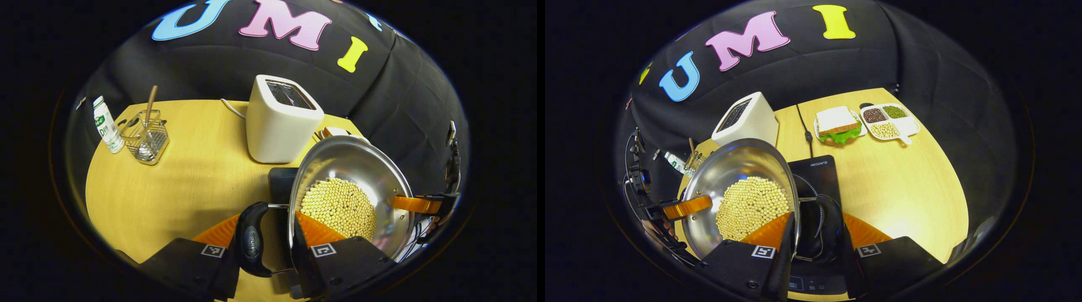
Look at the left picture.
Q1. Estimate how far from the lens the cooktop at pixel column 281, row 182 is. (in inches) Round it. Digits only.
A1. 10

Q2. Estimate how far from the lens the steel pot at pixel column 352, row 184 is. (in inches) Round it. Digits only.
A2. 9

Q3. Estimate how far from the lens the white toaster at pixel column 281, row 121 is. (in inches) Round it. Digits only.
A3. 8

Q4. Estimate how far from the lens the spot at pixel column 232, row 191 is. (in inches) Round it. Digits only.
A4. 10

